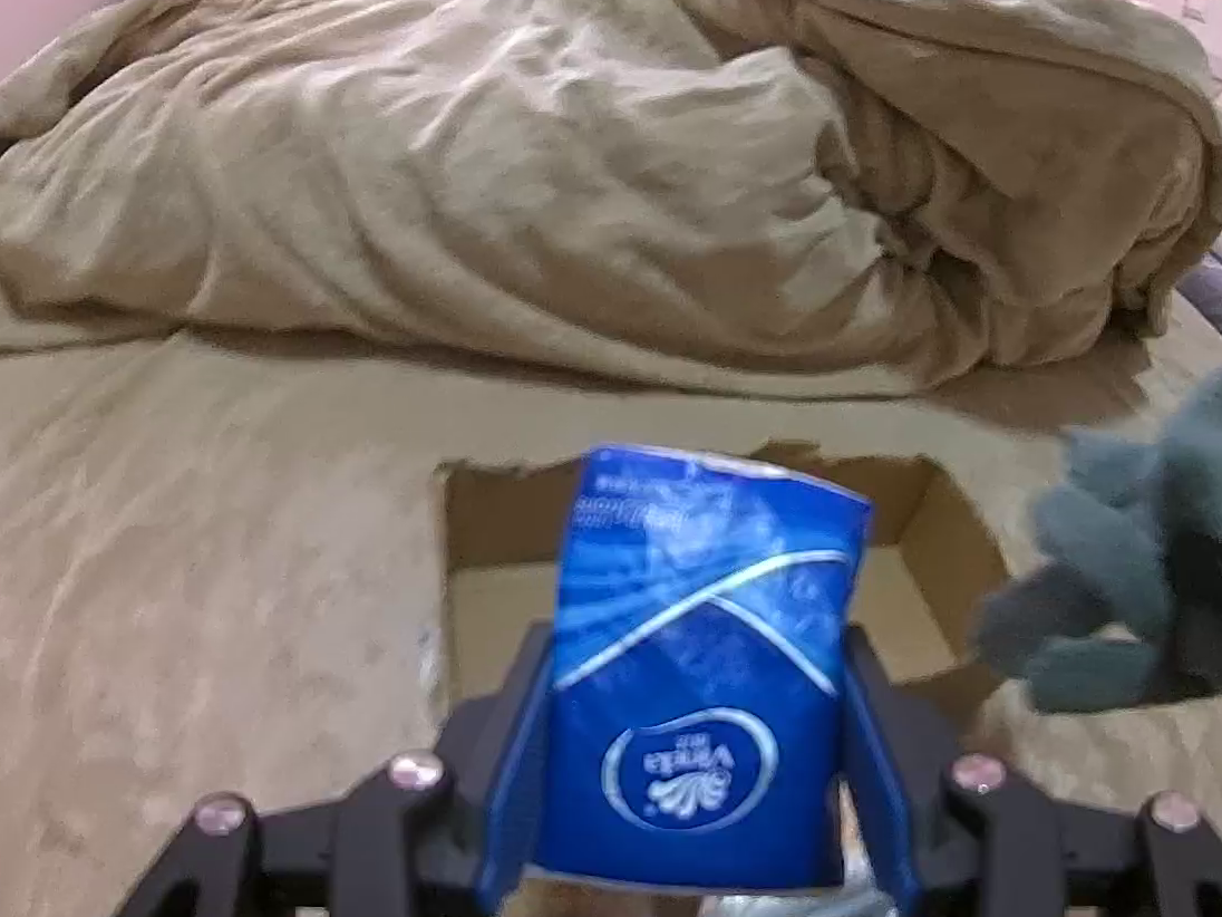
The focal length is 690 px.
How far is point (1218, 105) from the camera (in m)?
0.340
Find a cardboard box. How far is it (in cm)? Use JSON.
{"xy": [934, 556], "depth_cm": 35.4}
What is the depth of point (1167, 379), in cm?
73.0
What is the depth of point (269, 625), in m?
0.273
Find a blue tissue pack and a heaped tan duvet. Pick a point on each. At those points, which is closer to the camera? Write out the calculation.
Blue tissue pack: pixel (706, 577), depth ≈ 10.7 cm
Heaped tan duvet: pixel (725, 169), depth ≈ 39.9 cm
Comparison: 10.7 < 39.9
Closer: blue tissue pack
